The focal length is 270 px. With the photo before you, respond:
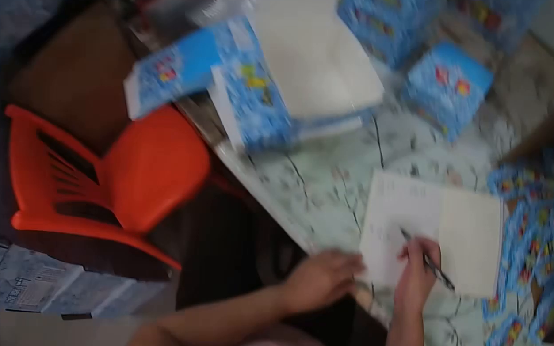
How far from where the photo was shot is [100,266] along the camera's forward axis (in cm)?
65.9

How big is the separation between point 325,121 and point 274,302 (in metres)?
0.28

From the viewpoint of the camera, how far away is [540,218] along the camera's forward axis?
37.4cm

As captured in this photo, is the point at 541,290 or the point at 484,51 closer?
the point at 541,290

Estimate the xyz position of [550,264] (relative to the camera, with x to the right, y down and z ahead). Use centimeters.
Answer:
(58.0, 20.2, 33.3)

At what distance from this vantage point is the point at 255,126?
0.48 m

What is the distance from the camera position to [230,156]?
1.707 feet

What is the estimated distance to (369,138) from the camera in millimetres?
513

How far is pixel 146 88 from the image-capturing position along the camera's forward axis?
54.5cm

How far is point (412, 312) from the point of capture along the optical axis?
0.32 metres

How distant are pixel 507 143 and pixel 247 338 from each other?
0.68 metres

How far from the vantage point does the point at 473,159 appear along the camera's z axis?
474 millimetres

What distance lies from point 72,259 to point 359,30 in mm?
975

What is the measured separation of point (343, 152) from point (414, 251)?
233 mm

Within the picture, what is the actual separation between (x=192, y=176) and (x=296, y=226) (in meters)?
0.38

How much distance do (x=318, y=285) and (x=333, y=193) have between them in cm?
17.8

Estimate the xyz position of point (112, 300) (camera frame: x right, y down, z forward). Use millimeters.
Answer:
(-625, 462, 791)

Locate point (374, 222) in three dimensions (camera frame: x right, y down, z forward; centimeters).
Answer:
(16.8, 8.6, 44.8)

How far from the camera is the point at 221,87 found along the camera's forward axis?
0.52 meters

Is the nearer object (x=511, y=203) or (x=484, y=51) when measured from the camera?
(x=511, y=203)
